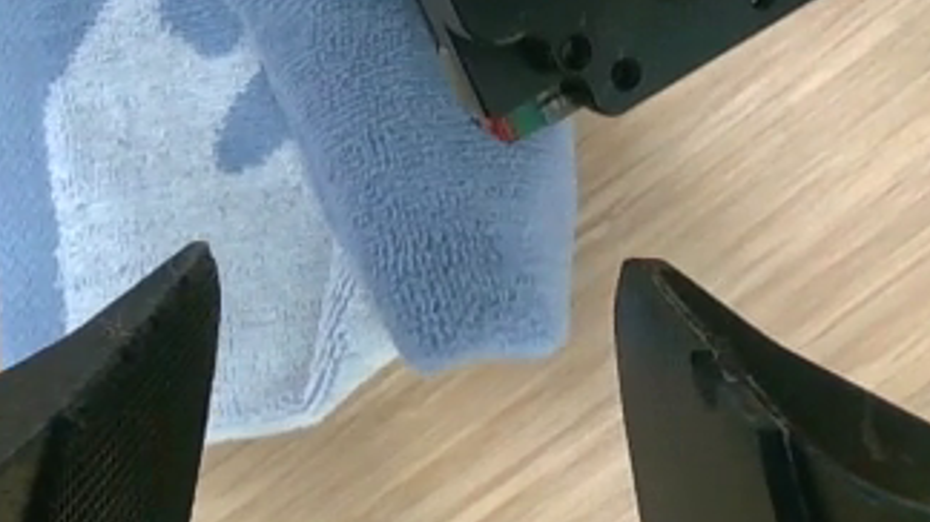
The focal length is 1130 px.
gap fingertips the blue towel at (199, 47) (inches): 4.9
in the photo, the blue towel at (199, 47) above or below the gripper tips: above
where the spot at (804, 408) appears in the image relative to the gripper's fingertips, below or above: below
